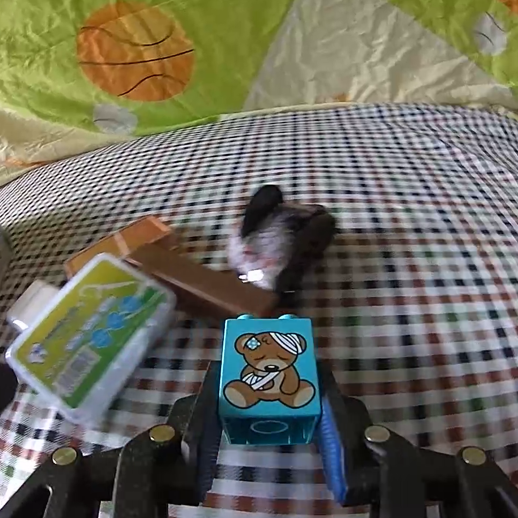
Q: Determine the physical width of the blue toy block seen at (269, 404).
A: 3.1 cm
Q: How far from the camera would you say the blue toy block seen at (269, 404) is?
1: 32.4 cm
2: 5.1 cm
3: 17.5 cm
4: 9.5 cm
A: 4: 9.5 cm
